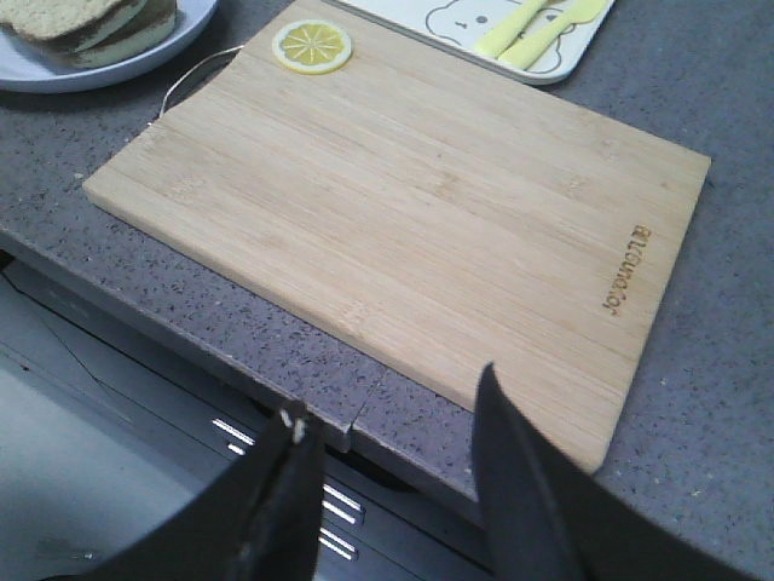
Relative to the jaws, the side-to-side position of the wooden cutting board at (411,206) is 0.013 m to the right.
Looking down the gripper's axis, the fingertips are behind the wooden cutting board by 0.261 m.
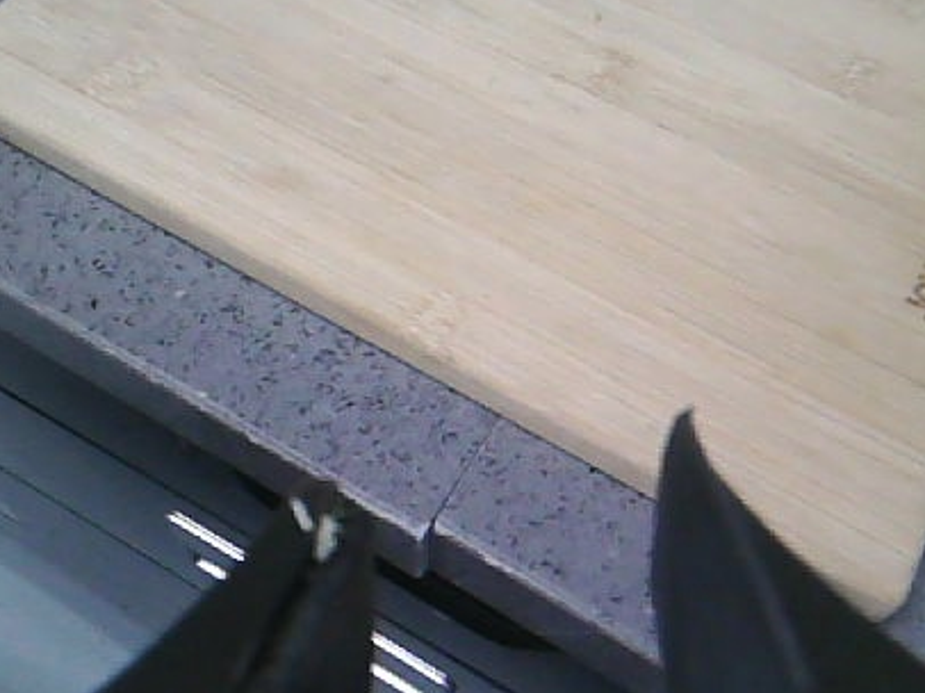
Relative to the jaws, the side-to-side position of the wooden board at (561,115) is 0.020 m to the right.
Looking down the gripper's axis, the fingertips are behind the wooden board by 0.260 m.
